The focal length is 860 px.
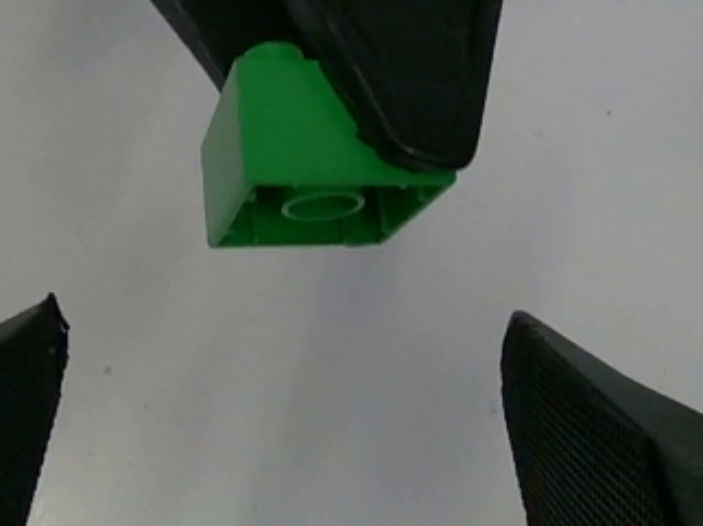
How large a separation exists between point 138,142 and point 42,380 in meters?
0.275

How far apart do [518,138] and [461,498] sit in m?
0.182

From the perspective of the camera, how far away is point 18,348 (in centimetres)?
12.7

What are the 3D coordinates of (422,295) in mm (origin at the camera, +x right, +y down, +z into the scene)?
(34, 15, 414)

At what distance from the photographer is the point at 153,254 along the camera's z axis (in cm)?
38.8

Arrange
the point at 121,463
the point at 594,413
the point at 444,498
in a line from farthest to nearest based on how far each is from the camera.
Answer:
the point at 444,498 → the point at 121,463 → the point at 594,413

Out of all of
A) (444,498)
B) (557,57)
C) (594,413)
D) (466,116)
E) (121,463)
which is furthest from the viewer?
(557,57)

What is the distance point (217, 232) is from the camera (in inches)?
5.28

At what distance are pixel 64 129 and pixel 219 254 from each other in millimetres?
93

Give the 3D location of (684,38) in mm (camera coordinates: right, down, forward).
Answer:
(188, -127, 485)

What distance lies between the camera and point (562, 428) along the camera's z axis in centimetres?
11.4

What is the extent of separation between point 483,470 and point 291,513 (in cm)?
9.2

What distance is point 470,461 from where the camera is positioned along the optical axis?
1.319 ft

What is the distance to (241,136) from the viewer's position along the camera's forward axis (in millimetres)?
118

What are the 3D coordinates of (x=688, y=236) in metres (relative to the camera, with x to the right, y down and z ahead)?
(0.177, -0.014, 0.456)

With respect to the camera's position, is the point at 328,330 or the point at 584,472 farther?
the point at 328,330

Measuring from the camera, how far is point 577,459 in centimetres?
10.8

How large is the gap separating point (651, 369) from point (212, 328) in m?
0.218

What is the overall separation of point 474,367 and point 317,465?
0.089 meters

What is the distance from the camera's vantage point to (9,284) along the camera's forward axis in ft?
1.216

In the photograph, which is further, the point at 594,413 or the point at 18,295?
the point at 18,295

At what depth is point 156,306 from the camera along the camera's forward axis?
1.259 ft

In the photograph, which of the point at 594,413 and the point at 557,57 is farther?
the point at 557,57
